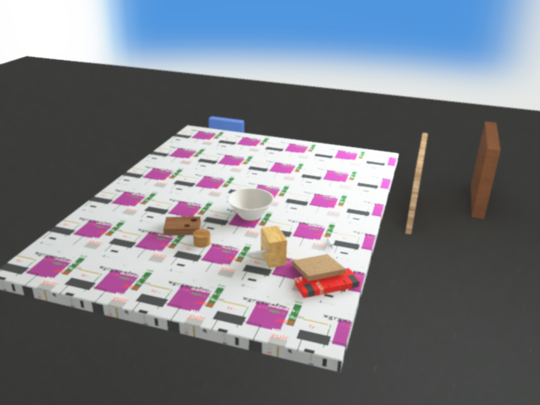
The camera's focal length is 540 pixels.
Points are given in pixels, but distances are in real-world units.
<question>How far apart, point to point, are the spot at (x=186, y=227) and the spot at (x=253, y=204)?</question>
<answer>around 0.20 m</answer>
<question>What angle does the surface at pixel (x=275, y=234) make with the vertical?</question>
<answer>around 90 degrees</answer>
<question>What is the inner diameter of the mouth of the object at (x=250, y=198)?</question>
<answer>around 0.11 m</answer>
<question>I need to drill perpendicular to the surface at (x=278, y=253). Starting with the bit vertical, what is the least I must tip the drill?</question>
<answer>around 90 degrees</answer>
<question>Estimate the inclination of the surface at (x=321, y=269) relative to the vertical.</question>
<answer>around 79 degrees</answer>
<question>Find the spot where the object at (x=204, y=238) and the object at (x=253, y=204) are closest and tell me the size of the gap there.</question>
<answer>around 0.10 m</answer>
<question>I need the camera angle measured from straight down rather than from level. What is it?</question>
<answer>around 62 degrees</answer>
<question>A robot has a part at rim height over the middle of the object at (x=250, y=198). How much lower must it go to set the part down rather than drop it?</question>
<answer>around 0.05 m</answer>
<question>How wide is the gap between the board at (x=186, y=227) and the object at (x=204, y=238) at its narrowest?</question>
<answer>around 0.02 m</answer>
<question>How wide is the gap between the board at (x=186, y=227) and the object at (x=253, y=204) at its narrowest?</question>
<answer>around 0.08 m</answer>
